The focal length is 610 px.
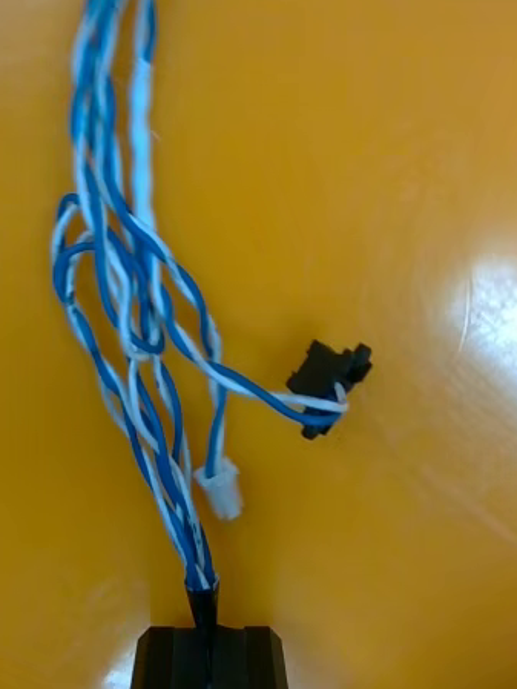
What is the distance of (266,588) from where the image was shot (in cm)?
11.0

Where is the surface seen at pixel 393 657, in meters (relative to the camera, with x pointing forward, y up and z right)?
(0.116, -0.060, 0.026)

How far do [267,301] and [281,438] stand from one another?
23mm

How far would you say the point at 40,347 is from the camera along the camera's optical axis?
0.095 meters

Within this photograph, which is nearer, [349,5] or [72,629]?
[349,5]

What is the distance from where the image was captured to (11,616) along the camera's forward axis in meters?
0.107

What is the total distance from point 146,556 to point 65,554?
0.047ft

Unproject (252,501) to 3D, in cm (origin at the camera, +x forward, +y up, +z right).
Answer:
(10.5, -2.7, -0.1)

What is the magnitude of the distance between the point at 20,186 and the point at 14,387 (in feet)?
0.105

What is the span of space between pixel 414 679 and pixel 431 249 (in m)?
0.082

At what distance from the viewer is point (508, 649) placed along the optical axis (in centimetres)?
11.8

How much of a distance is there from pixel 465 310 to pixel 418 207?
0.061 feet

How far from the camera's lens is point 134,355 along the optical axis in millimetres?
92

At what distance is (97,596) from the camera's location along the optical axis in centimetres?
10.7

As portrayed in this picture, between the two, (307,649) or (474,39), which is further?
(307,649)

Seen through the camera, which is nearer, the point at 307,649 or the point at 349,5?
the point at 349,5

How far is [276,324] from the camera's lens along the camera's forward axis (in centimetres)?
9.8

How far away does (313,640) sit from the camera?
0.114m

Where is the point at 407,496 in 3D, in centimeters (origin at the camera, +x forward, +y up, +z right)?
(10.8, -2.7, 2.6)

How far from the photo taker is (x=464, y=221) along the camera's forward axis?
97 mm

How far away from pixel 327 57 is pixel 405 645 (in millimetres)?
104
